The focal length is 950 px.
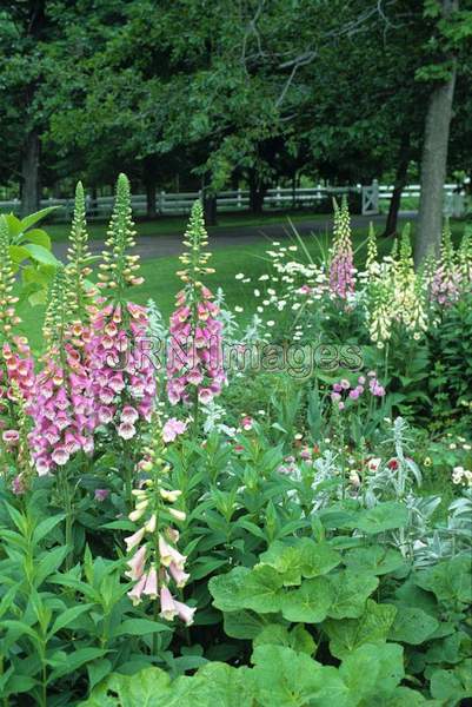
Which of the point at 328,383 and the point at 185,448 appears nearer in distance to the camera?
the point at 185,448

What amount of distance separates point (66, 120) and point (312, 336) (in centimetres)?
835

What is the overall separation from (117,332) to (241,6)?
1187 centimetres

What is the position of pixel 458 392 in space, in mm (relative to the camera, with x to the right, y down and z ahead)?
(1754, 311, 7469)

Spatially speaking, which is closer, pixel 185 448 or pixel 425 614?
pixel 425 614

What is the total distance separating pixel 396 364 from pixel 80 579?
493cm

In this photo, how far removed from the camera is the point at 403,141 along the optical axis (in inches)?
711

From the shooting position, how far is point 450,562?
293cm

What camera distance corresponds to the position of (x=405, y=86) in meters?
15.0

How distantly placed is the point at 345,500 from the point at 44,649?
1.49 m

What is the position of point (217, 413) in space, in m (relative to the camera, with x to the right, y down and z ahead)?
(-0.11, 0.35, 5.51)

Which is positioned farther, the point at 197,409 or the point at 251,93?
the point at 251,93

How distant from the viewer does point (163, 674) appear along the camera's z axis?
223 centimetres

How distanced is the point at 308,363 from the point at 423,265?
1.24 m

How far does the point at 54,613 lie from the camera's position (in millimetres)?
2660

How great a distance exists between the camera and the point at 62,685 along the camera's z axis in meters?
2.56

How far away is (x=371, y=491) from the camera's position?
390 centimetres

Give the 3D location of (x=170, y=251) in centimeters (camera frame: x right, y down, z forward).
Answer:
(-160, -247, 2302)

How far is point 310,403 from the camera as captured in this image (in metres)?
6.11

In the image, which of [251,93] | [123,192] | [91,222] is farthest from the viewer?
[91,222]

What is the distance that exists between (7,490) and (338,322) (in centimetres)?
543

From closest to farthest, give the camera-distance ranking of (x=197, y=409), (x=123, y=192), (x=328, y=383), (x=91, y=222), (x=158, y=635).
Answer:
(x=158, y=635), (x=123, y=192), (x=197, y=409), (x=328, y=383), (x=91, y=222)

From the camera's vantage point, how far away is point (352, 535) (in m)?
3.41
